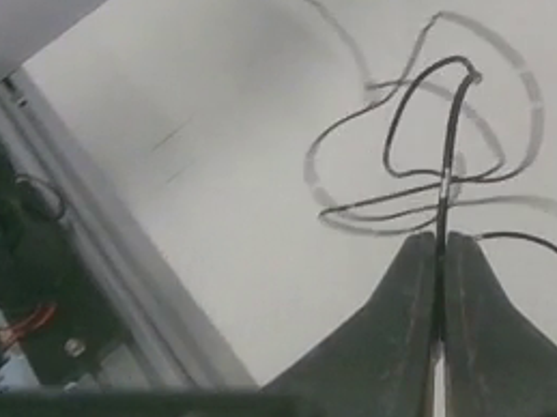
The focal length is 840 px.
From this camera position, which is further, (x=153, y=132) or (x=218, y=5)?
(x=218, y=5)

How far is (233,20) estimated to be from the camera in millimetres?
784

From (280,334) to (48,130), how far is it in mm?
332

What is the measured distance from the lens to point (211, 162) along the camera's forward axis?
703mm

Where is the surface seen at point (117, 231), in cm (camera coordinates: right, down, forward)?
(-12.4, 1.7, 70.6)

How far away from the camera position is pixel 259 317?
0.609m

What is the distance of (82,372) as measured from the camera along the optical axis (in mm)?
638

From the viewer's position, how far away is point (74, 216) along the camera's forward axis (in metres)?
0.734

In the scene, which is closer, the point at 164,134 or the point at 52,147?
the point at 164,134

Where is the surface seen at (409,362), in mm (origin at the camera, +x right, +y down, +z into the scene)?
(14, 16, 89)

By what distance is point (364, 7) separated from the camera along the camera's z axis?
72.8cm

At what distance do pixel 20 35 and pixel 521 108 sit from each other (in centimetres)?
54.8

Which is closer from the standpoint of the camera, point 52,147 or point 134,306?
point 134,306

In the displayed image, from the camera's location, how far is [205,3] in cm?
81.2

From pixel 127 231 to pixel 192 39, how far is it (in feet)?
0.652

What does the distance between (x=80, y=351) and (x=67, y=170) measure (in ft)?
0.599

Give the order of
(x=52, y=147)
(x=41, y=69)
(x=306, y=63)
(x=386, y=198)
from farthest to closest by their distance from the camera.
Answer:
(x=41, y=69) > (x=52, y=147) > (x=306, y=63) > (x=386, y=198)

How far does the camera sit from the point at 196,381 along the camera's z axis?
1.981 ft

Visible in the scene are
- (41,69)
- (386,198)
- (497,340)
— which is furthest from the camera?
(41,69)

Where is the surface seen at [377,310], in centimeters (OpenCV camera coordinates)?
(1.3, 1.3, 10.7)

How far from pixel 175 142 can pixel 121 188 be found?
0.186ft

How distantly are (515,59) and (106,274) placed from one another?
0.359 m

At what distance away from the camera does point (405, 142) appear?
63.6cm
